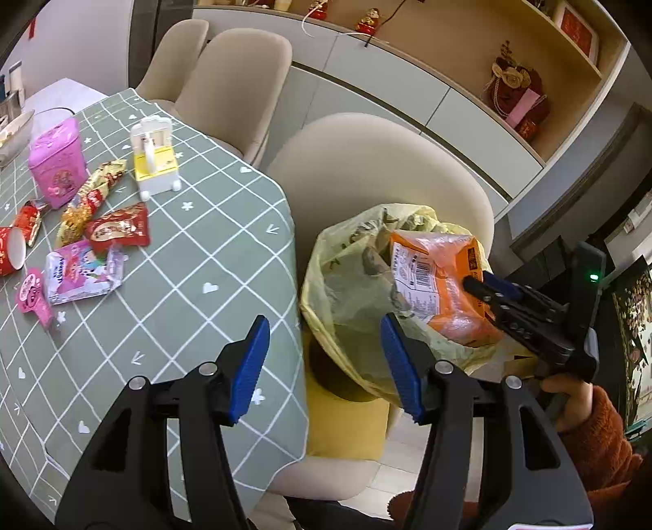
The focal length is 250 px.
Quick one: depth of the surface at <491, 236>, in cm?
Around 34.3 cm.

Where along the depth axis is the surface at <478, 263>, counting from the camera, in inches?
Around 9.9 in.

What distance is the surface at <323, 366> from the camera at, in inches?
Around 15.3 in.

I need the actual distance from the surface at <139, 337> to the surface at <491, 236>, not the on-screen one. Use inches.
Around 19.0 in.

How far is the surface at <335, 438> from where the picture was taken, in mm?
Around 374 mm.

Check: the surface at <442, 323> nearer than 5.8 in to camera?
No.

